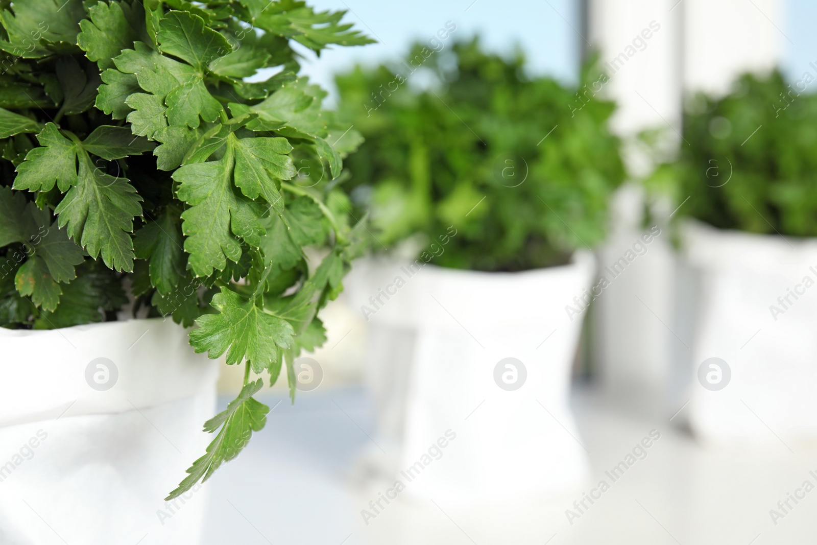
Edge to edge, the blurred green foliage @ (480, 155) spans 5.7 inches.
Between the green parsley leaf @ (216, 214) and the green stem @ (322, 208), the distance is 2.2 inches.
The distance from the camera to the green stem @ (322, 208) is 12.6 inches.
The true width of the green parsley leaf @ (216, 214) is 1.3 inches.
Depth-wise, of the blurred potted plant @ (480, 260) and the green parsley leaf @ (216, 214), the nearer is the green parsley leaf.
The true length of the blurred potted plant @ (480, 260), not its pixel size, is 9.4 inches.
